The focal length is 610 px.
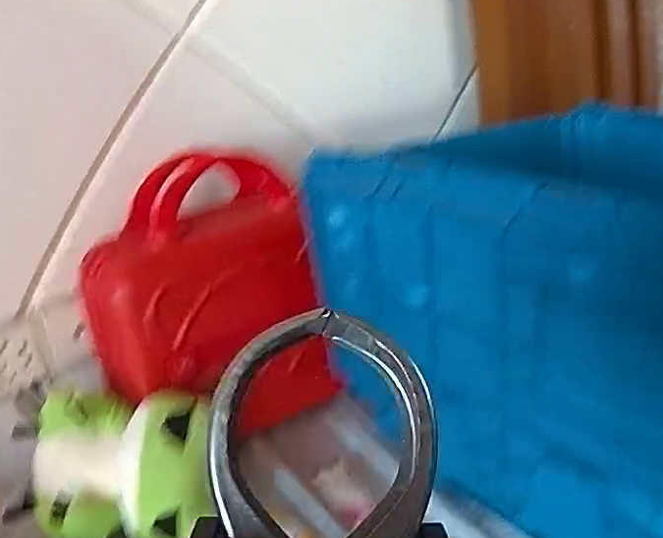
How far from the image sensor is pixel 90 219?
0.628m

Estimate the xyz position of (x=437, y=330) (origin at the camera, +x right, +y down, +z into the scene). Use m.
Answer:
(0.070, 0.039, 0.391)

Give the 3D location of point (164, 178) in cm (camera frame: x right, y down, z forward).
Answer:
(-16.8, -9.6, 59.8)

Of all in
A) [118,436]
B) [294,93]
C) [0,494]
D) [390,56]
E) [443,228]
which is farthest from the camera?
[390,56]

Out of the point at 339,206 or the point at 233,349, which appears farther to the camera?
the point at 233,349

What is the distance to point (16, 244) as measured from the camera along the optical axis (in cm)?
57.9

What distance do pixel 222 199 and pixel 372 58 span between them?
331mm

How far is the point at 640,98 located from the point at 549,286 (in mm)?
948

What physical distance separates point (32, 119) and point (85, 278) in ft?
0.612

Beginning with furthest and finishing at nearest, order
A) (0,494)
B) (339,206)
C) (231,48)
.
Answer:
(231,48)
(0,494)
(339,206)

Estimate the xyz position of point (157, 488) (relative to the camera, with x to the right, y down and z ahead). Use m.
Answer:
(-0.141, 0.174, 0.448)

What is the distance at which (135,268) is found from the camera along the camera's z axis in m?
0.520

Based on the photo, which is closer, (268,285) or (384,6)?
(268,285)

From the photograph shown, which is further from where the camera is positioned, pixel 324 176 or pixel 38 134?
pixel 38 134

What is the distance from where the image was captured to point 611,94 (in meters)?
0.959

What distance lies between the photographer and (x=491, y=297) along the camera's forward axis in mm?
341

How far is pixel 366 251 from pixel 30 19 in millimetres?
436

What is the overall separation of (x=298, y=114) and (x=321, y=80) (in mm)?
60

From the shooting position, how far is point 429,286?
1.255 ft

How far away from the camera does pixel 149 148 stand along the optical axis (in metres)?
0.655

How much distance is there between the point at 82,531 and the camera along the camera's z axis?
0.458 meters

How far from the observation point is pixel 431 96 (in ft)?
2.979

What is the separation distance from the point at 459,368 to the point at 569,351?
93 mm
